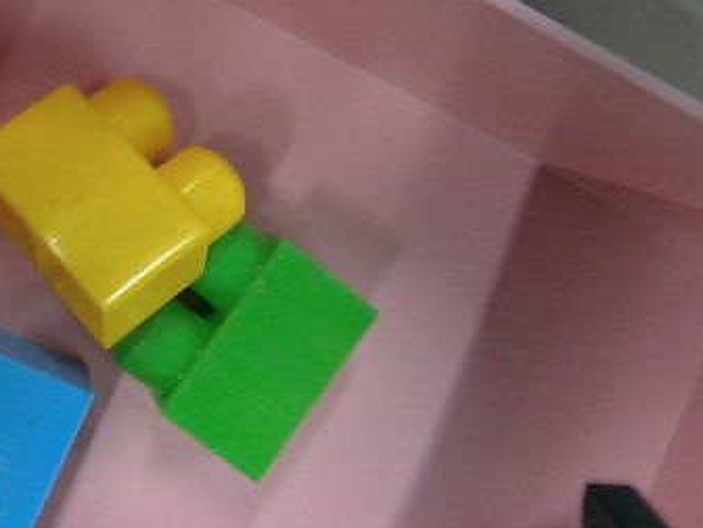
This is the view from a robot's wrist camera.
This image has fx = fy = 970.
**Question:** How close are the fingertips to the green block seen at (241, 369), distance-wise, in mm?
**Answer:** Roughly 135 mm.

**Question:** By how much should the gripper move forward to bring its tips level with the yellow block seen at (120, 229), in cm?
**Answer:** Estimated 11.5 cm.

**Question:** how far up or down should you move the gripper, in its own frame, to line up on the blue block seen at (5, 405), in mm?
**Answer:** Shift 32 mm down.

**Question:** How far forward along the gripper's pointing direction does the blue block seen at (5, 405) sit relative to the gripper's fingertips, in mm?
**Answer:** The blue block seen at (5, 405): 121 mm.

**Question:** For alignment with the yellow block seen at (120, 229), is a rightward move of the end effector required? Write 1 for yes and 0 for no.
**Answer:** 0

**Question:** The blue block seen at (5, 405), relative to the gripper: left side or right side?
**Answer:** Should be left.

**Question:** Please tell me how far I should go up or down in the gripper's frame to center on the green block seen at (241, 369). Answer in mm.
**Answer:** Move 25 mm down.

